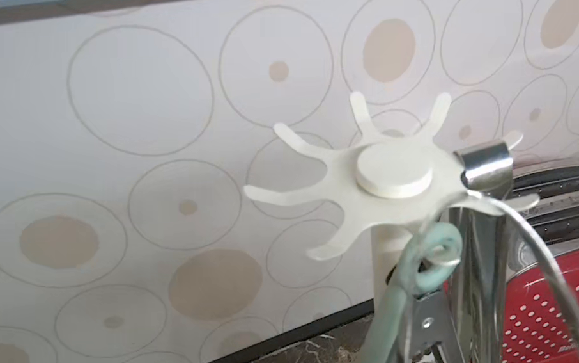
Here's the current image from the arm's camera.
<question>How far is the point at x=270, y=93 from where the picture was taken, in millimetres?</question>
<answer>433 mm</answer>
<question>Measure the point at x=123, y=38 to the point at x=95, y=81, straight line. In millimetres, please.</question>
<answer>39 mm</answer>
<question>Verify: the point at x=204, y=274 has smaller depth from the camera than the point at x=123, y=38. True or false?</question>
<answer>false</answer>
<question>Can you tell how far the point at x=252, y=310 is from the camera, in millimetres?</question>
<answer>573 mm</answer>
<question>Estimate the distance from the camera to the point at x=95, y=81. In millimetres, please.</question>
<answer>393 mm</answer>
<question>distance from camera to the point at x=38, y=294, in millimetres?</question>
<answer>476 mm</answer>
